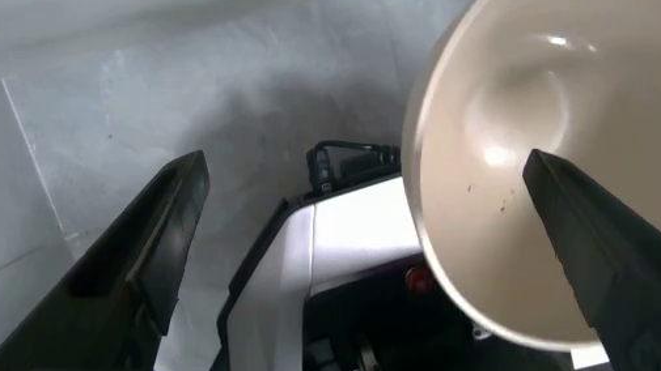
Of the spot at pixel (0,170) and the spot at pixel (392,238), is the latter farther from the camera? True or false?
false
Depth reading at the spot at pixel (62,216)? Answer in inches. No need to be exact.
26 inches from the camera.
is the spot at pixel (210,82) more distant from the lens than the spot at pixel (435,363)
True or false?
true
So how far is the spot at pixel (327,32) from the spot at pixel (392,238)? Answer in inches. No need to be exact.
Around 14 inches, point to point.
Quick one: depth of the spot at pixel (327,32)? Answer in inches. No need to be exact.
Close to 26 inches.
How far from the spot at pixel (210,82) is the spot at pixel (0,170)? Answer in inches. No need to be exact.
Around 12 inches, point to point.
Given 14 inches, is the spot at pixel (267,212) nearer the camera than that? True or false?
false
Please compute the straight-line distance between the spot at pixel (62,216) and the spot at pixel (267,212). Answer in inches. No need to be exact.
About 12 inches, straight-line.
